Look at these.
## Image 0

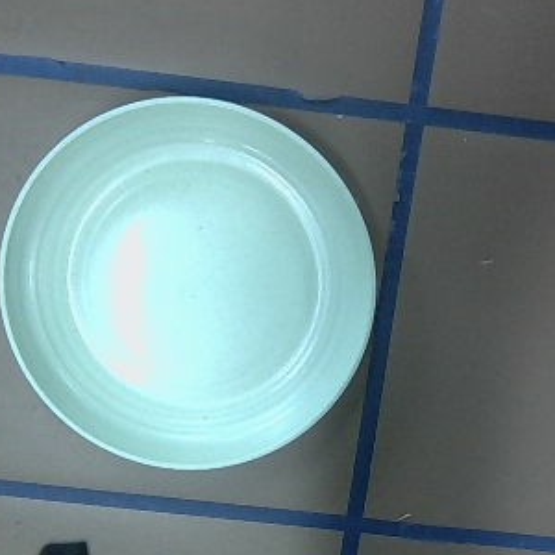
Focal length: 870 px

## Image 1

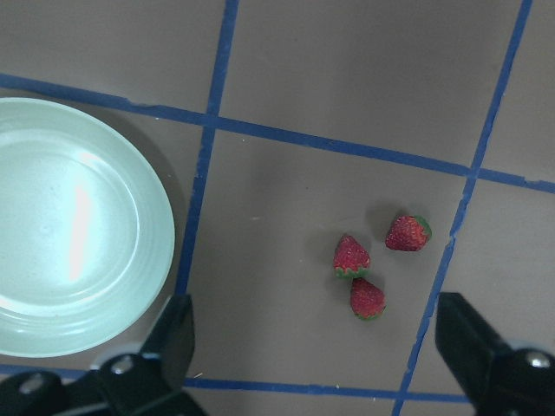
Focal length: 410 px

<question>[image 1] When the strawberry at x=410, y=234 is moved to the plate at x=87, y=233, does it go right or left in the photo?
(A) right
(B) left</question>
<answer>B</answer>
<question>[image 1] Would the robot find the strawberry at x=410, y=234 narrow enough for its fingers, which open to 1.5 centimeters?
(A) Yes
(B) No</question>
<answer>B</answer>
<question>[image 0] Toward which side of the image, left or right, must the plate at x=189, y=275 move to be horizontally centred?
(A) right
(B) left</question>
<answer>A</answer>
